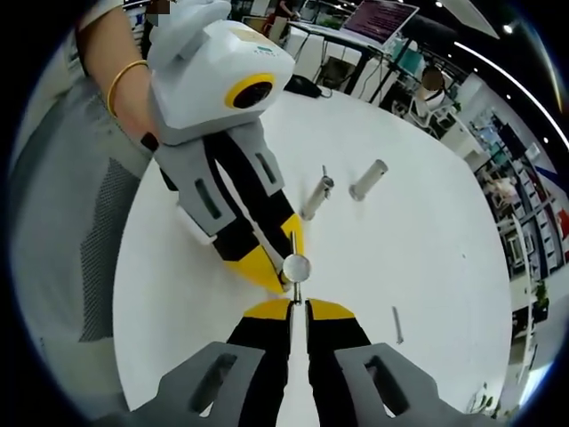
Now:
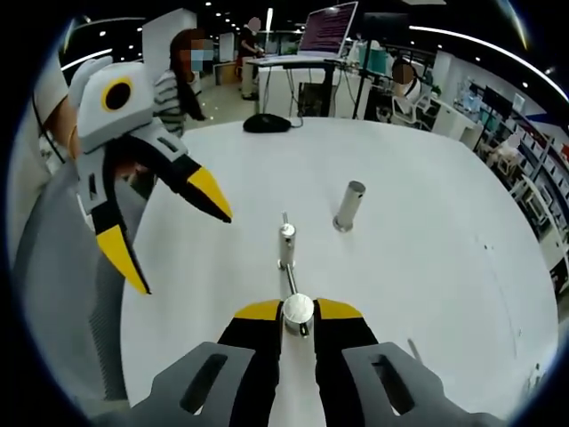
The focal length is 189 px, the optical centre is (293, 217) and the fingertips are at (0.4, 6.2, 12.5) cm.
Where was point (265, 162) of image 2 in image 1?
[295, 120]
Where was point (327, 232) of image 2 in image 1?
[343, 196]
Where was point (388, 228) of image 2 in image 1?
[392, 210]
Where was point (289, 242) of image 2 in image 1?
[327, 192]
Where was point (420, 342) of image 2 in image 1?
[404, 318]
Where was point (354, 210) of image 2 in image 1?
[370, 184]
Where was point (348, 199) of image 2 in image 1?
[371, 173]
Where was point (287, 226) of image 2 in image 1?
[329, 178]
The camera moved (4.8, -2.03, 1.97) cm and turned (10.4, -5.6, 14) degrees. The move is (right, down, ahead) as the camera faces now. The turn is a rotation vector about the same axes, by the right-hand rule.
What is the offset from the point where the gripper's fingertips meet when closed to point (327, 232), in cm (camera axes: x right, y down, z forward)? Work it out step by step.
In image 1: (343, 196)
Lens distortion: small
With the camera's turn undone = (343, 196) rotated by (-10.4, 5.6, -14) degrees = (360, 216)
Parallax in x = 360 - 327 = 33 px
Pixels from centre = 360 - 293 = 67 px
Depth = (focal length × move right - pixels from centre × move ahead) / parallax = (189 × 4.8 - 67 × 1.97) / 33 = (907.2 - 131.99) / 33 = 775.21 / 33 = 23.5 cm
Right of the camera = (x - centre x) × depth / focal length = (327 - 293) × 23.5 / 189 = 4.2 cm
Down from the camera = (y - centre y) × depth / focal length = (232 - 217) × 23.5 / 189 = 1.9 cm
From the fingertips = (right, down, depth) - fingertips = (4.2, 1.9, 23.5) - (0.4, 6.2, 12.5) = (3.8, -4.3, 11.0) cm
Between the fingers? no
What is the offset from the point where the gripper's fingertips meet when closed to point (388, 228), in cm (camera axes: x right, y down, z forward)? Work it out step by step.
In image 1: (392, 210)
Lens distortion: too large to triangulate
Depth ≈ 23.7 cm
Right of the camera ≈ 13.1 cm
Down from the camera ≈ 1.5 cm
From the fingertips = (right, down, depth) - fingertips = (13.1, 1.5, 23.7) - (0.4, 6.2, 12.5) = (12.7, -4.7, 11.2) cm
Between the fingers? no
